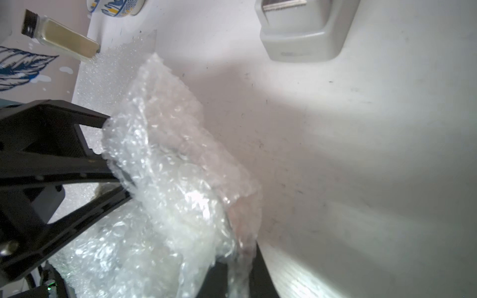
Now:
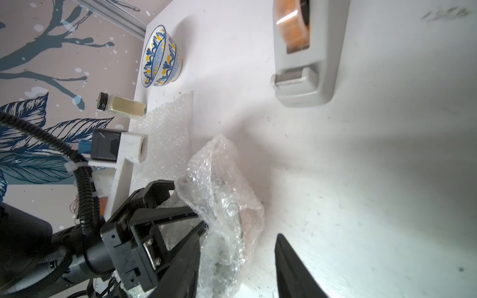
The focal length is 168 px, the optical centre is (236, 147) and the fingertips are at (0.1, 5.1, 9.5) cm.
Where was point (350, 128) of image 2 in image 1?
[361, 100]
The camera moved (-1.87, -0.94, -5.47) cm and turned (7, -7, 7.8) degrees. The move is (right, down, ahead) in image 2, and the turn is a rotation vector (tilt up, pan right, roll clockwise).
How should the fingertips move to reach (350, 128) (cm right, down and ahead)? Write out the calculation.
In image 1: (361, 100)
Lens distortion: small
With the camera's turn undone = (361, 100) rotated by (-7, 7, -7.8) degrees = (384, 99)
Shift in x = 384 - 350 = 34 px
Pixels from centre = 384 - 236 = 148 px
Depth = (focal length × move right - pixels from centre × move ahead) / shift = (168 × (-1.87) - 148 × (-5.47)) / 34 = (-314.16 - (-809.56)) / 34 = 495.4 / 34 = 14.6 cm
Right of the camera = (x - centre x) × depth / focal length = (350 - 236) × 14.6 / 168 = 9.9 cm
Down from the camera = (y - centre y) × depth / focal length = (128 - 147) × 14.6 / 168 = -1.7 cm
From the fingertips = (right, down, depth) - fingertips = (9.9, -1.7, 14.6) - (0.1, 5.1, 9.5) = (9.8, -6.8, 5.1) cm
Would closing now pinch that exact spot? no
